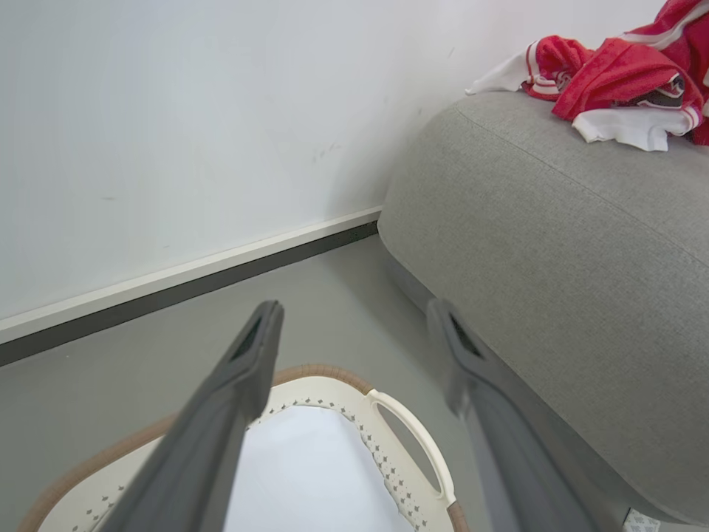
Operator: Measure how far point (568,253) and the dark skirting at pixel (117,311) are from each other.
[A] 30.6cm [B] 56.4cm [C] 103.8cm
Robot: [B]
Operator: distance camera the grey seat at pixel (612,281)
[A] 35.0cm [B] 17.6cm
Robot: [A]
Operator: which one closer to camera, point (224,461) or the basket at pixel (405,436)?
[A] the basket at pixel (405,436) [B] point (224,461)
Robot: [B]
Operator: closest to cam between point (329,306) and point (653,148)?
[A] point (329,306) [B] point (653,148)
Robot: [B]
